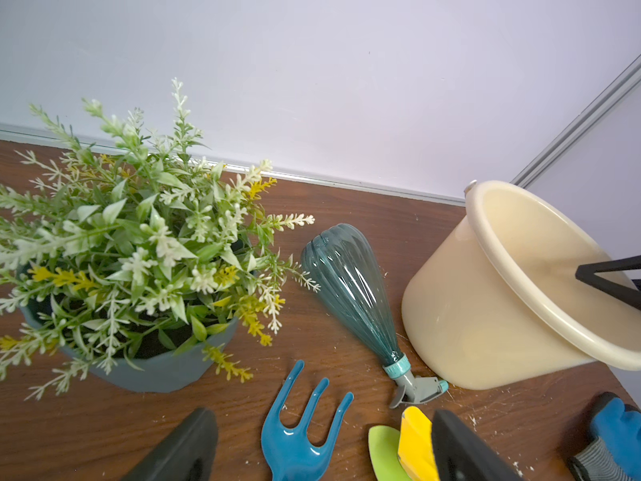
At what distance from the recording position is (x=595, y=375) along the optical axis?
47.3cm

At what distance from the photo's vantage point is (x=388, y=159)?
0.575 meters

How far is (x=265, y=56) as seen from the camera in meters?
0.388

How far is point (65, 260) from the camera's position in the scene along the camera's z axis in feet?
0.425

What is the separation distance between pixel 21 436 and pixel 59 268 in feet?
0.554

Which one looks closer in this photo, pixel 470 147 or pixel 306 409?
pixel 306 409

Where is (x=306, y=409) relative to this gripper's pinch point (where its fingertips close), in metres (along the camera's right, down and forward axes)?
(-0.014, 0.106, 0.176)

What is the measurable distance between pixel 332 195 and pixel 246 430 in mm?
375

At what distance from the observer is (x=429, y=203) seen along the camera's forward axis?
2.045ft

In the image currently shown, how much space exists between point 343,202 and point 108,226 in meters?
0.415

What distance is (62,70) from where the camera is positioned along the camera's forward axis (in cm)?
34.5

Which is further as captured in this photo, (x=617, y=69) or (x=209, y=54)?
(x=617, y=69)

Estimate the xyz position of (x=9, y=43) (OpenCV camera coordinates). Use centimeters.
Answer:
(-34.9, -20.7, 31.7)

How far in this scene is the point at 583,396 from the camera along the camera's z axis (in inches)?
16.89

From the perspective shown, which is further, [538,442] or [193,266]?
[538,442]

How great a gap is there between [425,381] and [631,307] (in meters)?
0.219

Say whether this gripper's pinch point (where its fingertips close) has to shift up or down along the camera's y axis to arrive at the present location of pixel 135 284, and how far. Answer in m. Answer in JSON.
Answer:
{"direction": "up", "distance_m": 0.037}

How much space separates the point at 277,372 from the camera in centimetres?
28.3

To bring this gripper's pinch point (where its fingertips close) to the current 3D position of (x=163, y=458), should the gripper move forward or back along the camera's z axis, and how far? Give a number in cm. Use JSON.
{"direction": "back", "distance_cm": 2.7}

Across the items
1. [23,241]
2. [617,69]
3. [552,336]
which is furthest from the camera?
[617,69]

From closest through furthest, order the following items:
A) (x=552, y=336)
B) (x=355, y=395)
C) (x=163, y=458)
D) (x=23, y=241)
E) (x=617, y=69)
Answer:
(x=163, y=458) → (x=23, y=241) → (x=552, y=336) → (x=355, y=395) → (x=617, y=69)

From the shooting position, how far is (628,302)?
0.273 m

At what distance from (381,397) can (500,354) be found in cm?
13.4

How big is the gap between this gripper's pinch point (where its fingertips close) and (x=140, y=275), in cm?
9.9

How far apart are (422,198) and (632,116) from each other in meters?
0.416

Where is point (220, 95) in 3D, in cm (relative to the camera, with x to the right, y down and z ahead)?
(-14.6, -19.7, 40.9)

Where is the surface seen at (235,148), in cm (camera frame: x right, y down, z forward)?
(-14.6, -14.6, 47.1)
